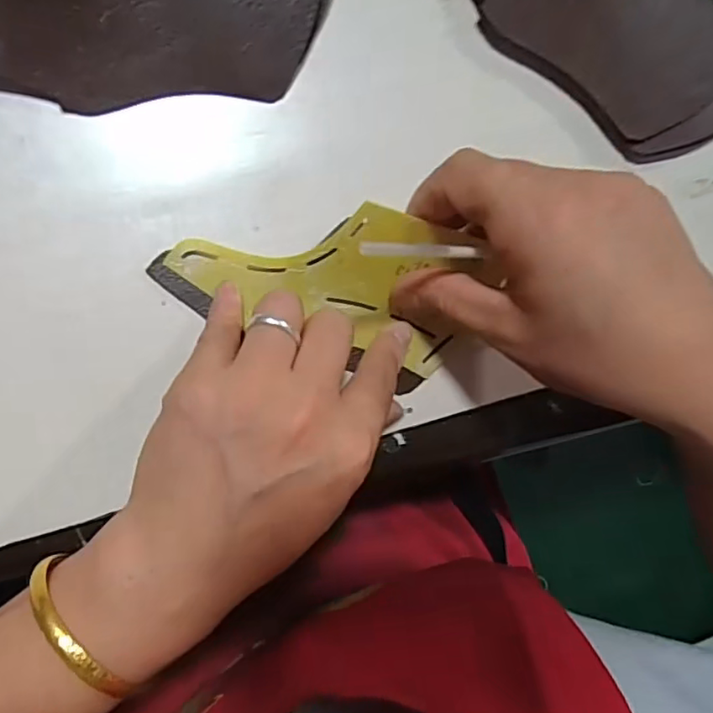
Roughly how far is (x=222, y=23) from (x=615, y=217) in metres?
0.177

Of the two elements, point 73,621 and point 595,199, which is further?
point 595,199

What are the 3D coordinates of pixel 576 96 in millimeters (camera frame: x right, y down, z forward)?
(100, -119, 291)

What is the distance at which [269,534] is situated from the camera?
200mm

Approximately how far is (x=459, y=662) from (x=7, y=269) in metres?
0.244

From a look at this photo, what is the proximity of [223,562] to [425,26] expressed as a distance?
10.01 inches

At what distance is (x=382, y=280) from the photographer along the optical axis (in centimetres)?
26.5

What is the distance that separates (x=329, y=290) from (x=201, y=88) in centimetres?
10.4

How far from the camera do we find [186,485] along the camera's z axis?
0.634ft

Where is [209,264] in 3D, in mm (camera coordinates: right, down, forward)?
(-67, -40, 257)

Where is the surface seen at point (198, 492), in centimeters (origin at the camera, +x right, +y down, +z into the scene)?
(-5.6, 4.8, 19.3)

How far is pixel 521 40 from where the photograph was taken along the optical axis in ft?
0.928

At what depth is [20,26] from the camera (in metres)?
0.231

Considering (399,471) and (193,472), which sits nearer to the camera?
(193,472)

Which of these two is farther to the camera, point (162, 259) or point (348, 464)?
point (162, 259)

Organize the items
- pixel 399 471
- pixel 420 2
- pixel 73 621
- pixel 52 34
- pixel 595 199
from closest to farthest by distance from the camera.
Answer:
pixel 73 621 < pixel 595 199 < pixel 52 34 < pixel 420 2 < pixel 399 471

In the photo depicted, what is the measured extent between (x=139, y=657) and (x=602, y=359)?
0.193 meters

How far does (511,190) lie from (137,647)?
0.207m

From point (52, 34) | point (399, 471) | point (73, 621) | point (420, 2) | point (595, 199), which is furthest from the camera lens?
point (399, 471)

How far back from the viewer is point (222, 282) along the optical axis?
0.845 ft

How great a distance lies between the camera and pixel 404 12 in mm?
283

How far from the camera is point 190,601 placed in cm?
19.6

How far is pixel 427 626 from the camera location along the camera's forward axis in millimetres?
204
